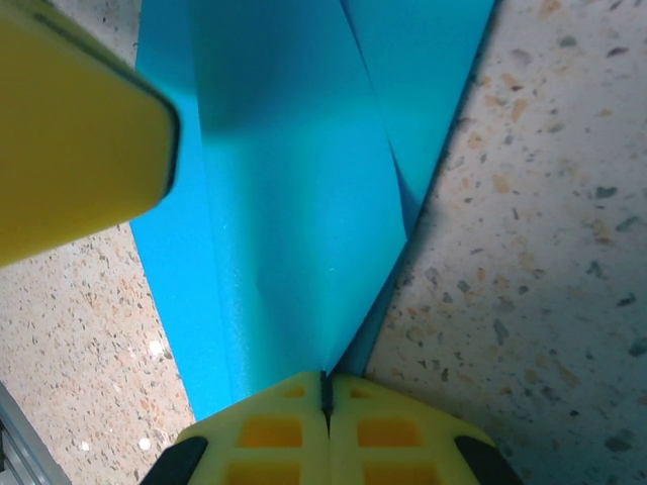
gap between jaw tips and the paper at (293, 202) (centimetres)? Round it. 5
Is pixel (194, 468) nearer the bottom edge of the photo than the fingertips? yes
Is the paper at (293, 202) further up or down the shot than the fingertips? up
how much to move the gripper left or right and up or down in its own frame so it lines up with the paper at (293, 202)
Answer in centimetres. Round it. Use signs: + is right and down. [-1, -4]
